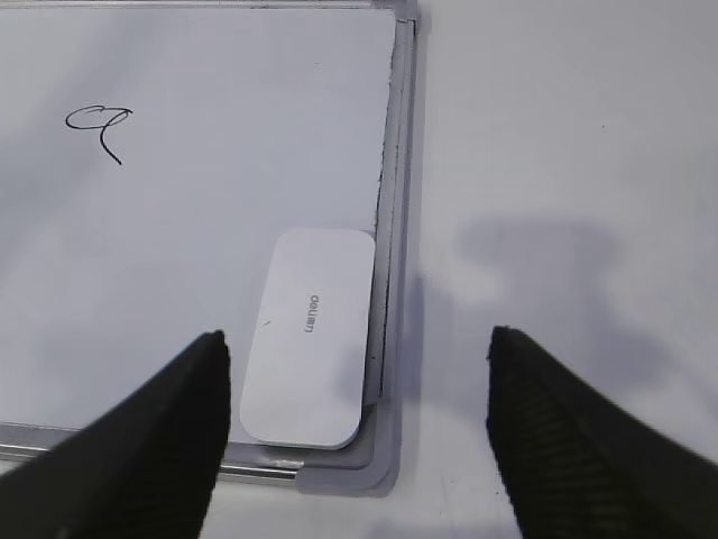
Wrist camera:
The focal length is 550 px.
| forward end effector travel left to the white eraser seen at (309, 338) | 15.2 cm |
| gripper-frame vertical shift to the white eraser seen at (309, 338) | down 9.4 cm |
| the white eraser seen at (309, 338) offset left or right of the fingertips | left 2.3 cm |
